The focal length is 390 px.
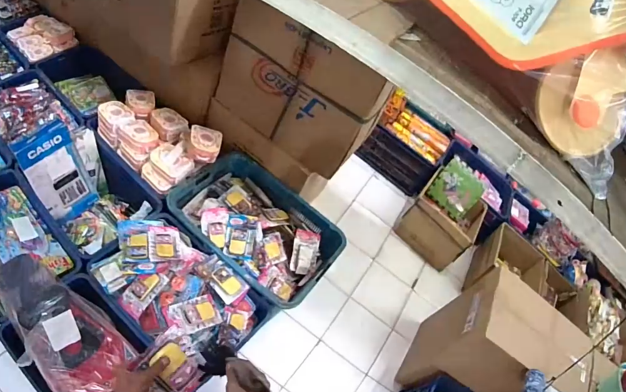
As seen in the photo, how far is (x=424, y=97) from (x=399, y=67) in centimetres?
4.3

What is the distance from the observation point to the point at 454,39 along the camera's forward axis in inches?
22.23

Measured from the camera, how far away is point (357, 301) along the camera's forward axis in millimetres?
2028

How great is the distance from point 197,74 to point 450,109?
1.609 metres

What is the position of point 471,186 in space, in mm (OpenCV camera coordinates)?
(1090, -31, 2477)

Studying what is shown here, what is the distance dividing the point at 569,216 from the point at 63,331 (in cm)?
98.5

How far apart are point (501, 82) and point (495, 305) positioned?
119.0 cm

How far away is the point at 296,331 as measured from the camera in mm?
1804

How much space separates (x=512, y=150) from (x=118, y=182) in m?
1.759

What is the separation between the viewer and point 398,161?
275.9 cm

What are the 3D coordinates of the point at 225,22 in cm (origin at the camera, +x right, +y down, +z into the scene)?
(-37.5, -78.2, 157.4)

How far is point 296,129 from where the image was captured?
1646mm

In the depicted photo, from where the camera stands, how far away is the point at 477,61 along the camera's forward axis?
53.7 cm

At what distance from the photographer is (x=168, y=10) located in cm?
141.0

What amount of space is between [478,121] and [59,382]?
1.036 metres

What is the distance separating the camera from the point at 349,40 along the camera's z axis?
423 mm

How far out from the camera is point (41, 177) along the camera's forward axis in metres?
1.335

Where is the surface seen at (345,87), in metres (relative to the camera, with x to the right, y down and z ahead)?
(0.135, -0.415, 1.458)
